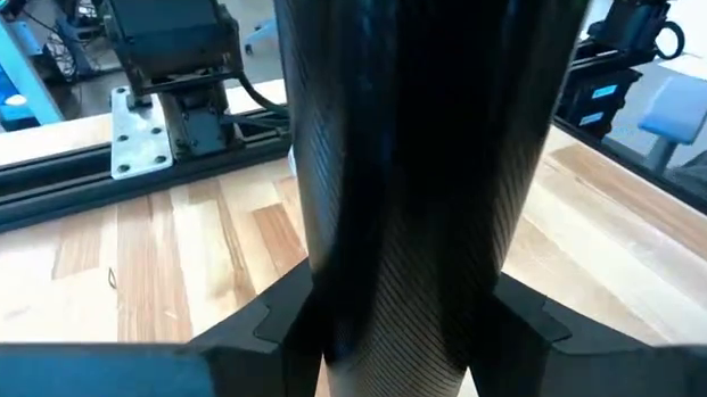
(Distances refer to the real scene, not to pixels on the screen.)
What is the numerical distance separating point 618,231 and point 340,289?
313mm

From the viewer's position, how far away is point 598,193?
329 mm

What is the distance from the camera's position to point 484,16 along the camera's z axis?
1.62 inches

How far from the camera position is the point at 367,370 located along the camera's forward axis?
0.262ft

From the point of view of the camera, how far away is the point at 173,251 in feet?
0.926

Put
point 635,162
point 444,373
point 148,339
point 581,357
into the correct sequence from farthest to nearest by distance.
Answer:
point 635,162 > point 148,339 > point 444,373 > point 581,357

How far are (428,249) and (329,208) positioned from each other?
0.018 metres

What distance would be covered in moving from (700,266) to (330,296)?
1.071 feet

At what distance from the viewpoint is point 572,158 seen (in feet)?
1.211

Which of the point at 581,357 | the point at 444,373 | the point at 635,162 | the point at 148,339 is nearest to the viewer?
the point at 581,357

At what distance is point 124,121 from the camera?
1.195 ft

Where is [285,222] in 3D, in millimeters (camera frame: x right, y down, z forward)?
(-55, 19, 301)

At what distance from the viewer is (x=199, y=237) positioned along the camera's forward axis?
29.3 cm

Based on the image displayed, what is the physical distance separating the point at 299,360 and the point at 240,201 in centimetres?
26.7

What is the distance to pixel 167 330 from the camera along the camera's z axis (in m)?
0.237

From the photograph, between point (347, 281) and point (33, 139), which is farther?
point (33, 139)

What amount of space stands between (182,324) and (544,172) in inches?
13.17

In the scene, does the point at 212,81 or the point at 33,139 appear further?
the point at 33,139

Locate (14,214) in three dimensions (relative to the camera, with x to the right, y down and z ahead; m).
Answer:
(-0.269, 0.013, 0.292)

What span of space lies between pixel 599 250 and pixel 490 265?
0.272m

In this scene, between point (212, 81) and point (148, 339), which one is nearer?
point (148, 339)

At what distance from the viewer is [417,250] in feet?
0.197

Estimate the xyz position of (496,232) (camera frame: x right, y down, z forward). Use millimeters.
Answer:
(24, 6, 62)
